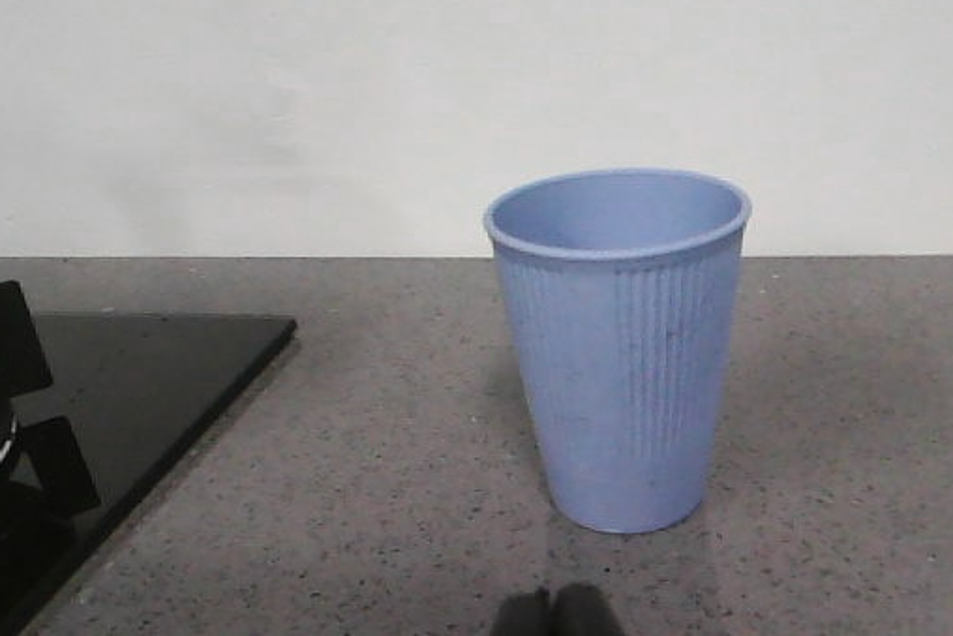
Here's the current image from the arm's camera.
To fit around the cup, the fingers should spread 6.5 centimetres.
Judging from the image, the cup is about 12.4 centimetres long.
